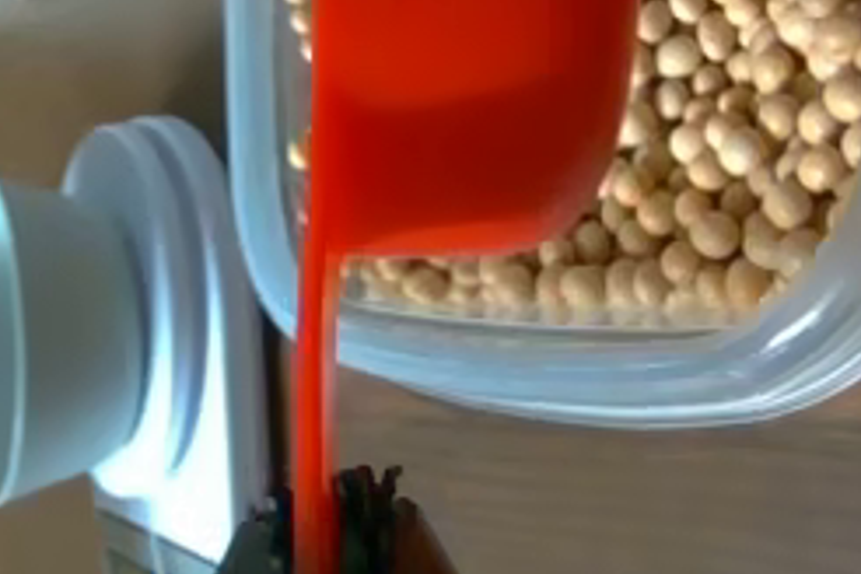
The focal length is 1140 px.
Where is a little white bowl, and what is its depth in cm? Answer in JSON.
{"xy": [50, 327], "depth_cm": 36.7}
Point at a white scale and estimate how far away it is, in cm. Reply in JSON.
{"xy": [183, 481], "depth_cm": 40.6}
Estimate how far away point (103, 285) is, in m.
0.383
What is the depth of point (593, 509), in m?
0.250
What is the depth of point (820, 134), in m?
0.146
